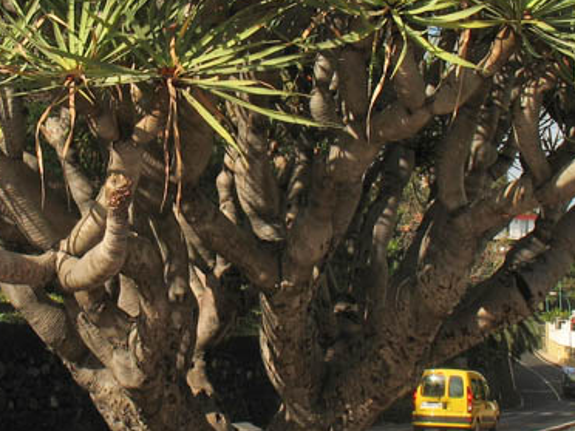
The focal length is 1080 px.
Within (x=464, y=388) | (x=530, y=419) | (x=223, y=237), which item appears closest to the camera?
(x=223, y=237)

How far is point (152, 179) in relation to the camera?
640cm

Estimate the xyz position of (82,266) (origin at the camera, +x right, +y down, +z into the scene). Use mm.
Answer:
(-1144, 285, 5977)

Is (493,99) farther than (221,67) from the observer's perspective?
Yes

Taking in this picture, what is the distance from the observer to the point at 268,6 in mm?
6267

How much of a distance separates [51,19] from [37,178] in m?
1.18

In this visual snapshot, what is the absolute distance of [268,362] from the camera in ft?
23.8

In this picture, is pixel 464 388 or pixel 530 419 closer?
pixel 464 388

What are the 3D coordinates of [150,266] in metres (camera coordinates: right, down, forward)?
(-0.82, 0.30, 6.41)

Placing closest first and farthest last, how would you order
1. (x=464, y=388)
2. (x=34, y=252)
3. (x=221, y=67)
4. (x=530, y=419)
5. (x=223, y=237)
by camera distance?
(x=221, y=67) < (x=223, y=237) < (x=34, y=252) < (x=464, y=388) < (x=530, y=419)

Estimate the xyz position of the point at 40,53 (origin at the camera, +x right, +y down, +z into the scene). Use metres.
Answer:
(-1.27, -0.84, 5.49)

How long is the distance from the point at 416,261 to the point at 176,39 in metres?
2.83

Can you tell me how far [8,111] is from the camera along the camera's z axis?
6.19 meters

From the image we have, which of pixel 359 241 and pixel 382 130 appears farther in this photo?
pixel 359 241

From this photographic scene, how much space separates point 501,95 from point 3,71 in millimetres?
3383

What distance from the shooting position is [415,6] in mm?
5756

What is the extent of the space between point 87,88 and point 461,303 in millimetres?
3840

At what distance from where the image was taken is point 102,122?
5674 mm

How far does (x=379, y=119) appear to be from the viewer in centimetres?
634

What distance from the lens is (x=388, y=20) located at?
5765 millimetres

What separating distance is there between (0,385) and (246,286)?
13.0 m

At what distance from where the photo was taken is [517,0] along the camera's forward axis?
19.9 ft

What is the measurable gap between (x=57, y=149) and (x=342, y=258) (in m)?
5.65
